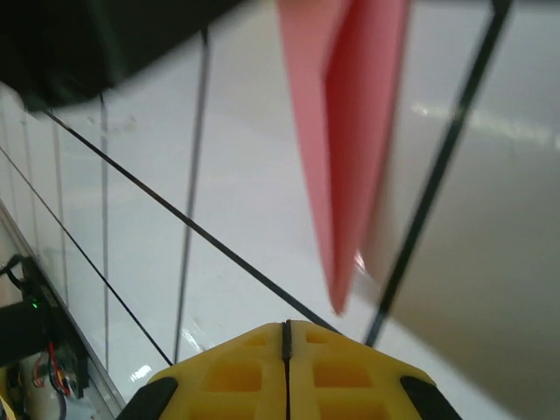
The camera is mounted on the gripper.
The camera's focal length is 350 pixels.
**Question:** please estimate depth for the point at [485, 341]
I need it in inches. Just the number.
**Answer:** 3.3

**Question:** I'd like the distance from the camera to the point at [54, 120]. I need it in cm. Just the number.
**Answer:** 28.4

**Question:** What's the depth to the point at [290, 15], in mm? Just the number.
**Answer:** 104

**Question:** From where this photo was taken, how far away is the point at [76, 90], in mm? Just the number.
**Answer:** 75

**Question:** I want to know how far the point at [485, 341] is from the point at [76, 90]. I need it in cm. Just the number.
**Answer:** 11.2

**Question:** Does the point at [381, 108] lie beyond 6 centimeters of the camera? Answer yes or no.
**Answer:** Yes

